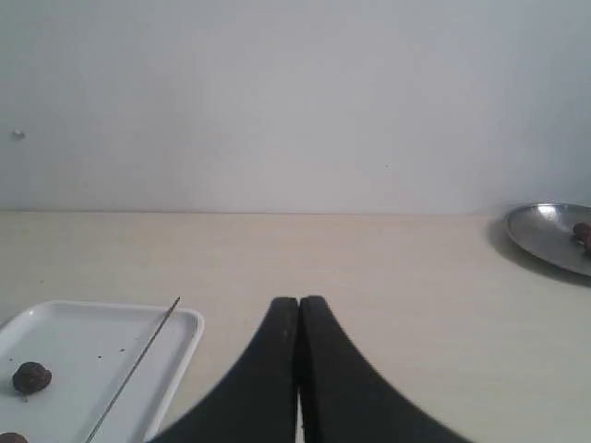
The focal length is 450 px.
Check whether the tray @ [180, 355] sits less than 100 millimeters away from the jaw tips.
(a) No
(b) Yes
a
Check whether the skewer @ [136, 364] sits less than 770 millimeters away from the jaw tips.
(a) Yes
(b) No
a
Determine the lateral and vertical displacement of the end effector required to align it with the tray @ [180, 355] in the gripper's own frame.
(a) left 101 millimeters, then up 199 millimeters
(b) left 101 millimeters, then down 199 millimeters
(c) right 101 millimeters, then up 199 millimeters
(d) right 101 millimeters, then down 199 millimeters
b
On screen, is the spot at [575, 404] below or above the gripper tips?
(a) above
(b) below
b
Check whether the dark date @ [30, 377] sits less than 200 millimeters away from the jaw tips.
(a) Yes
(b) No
b
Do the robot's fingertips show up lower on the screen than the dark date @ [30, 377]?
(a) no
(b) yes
a
